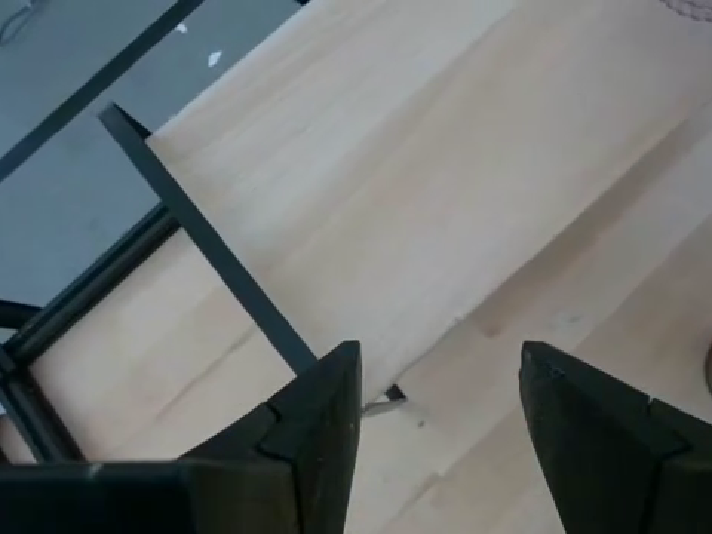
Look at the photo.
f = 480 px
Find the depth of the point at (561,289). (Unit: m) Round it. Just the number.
0.36
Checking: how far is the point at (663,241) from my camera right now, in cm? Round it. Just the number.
35
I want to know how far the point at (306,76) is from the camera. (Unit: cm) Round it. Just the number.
27
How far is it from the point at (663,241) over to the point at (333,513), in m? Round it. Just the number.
0.37
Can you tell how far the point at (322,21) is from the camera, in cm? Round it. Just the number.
28
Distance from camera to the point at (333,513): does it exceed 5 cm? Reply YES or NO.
YES
